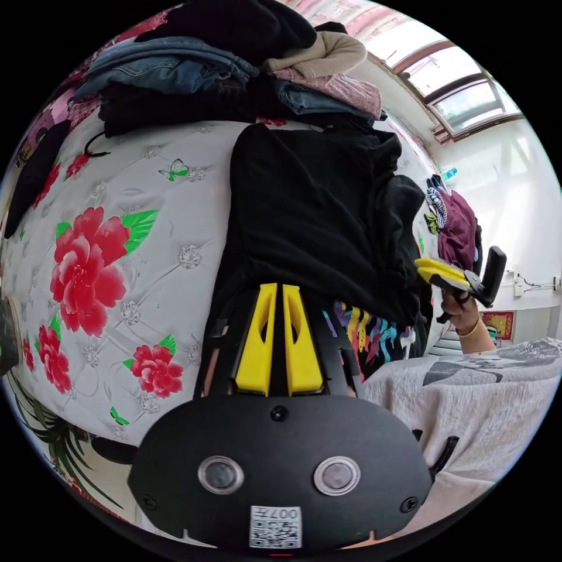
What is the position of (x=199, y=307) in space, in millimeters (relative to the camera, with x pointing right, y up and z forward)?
(-122, -32, 224)

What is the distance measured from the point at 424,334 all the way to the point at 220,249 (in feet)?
2.114

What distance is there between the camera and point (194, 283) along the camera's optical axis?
22.3 centimetres

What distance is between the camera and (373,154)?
0.318 metres

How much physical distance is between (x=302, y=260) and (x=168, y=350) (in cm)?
24.9

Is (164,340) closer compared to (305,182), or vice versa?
(164,340)

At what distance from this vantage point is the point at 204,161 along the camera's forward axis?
9.40 inches

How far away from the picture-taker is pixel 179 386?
0.195 m

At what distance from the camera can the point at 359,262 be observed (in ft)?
0.983

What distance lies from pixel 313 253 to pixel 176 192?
258 mm

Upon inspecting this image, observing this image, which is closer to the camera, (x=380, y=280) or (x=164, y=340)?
(x=164, y=340)

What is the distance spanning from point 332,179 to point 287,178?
0.135 meters

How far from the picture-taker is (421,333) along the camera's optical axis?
0.415 metres

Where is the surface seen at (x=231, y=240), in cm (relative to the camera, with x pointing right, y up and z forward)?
(-7.8, 6.7, 23.8)

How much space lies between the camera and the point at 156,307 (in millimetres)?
198

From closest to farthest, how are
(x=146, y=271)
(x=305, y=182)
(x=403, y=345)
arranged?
(x=146, y=271)
(x=305, y=182)
(x=403, y=345)

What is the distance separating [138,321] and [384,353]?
0.498m

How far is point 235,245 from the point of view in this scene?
9.28 inches

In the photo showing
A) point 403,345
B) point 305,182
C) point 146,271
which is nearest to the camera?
point 146,271

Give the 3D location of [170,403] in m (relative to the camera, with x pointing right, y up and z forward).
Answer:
(-0.177, -0.185, 0.181)

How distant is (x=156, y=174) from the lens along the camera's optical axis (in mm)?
202

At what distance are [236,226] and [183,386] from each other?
0.857ft

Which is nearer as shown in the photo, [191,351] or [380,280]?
[191,351]
